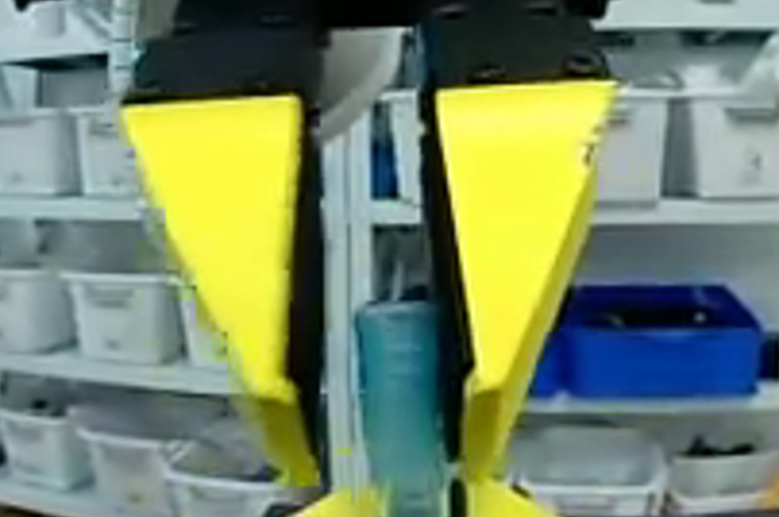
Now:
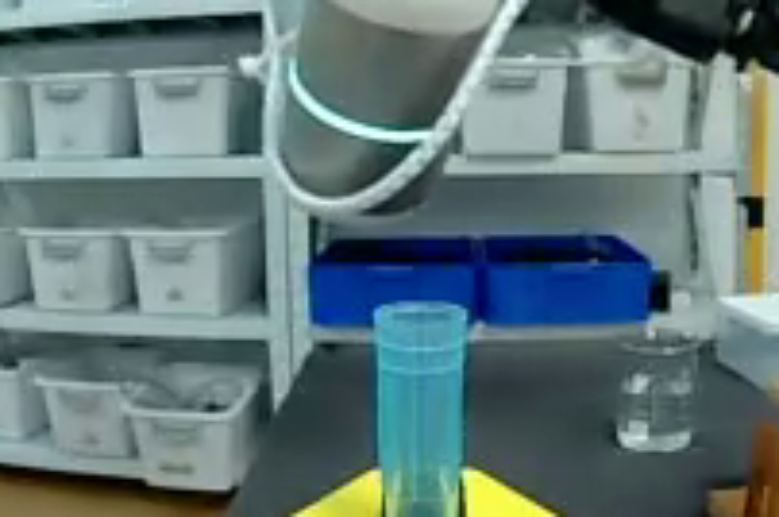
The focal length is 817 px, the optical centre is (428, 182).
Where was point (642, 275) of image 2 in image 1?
[752, 340]
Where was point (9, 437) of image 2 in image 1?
[54, 487]
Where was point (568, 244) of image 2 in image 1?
[670, 298]
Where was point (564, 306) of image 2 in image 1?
[663, 375]
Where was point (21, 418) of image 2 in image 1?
[66, 468]
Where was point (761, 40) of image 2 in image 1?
moved
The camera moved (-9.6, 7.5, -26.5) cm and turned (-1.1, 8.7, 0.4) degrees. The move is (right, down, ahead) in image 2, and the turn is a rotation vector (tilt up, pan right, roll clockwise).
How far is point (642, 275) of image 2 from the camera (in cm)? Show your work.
In image 1: (752, 340)
Lens distortion: too large to triangulate
Depth by eye ≈ 194.0 cm
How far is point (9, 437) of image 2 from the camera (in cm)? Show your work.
In image 1: (54, 487)
Lens distortion: too large to triangulate
Depth by eye ≈ 211.3 cm
